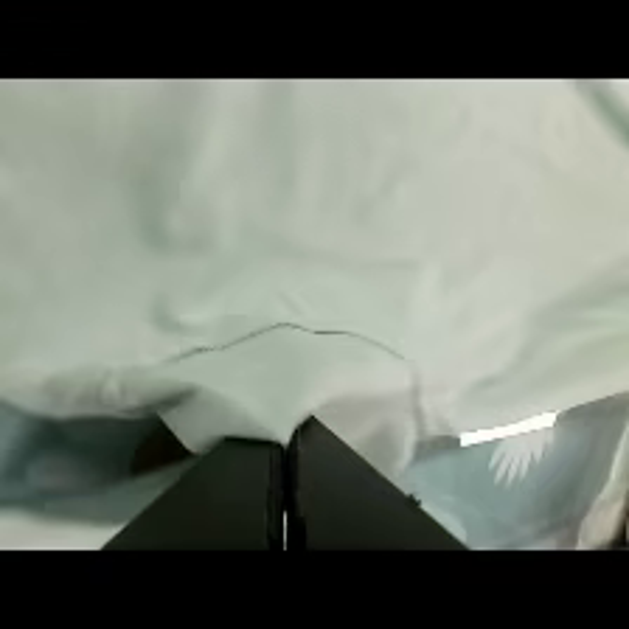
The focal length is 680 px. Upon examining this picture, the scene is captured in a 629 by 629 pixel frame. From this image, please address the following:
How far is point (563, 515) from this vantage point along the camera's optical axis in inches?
23.33

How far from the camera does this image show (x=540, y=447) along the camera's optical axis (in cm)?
51.4

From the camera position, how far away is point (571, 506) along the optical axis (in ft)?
1.98

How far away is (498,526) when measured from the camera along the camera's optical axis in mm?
508

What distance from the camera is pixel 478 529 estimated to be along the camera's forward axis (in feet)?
1.60

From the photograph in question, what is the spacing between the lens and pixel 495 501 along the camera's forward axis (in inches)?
19.30

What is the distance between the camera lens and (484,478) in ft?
1.53

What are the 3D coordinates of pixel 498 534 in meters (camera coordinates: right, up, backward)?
(0.156, -0.159, -0.512)

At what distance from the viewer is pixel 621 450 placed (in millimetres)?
644

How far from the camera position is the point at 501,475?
1.584ft
